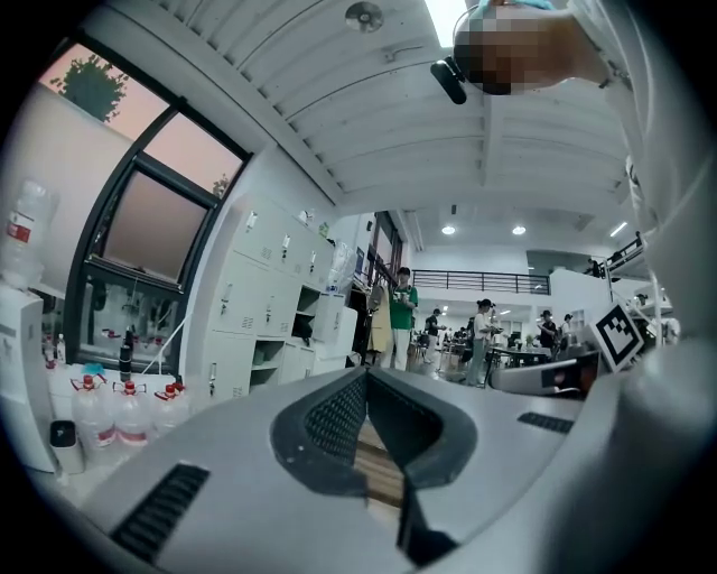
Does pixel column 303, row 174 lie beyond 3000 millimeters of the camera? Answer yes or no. no
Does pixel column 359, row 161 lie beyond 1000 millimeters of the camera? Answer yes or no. yes
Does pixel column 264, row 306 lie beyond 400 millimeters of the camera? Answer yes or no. yes
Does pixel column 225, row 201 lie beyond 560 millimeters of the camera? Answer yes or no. yes
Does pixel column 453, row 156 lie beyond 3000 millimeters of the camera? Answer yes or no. no
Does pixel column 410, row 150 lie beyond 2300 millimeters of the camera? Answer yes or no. no
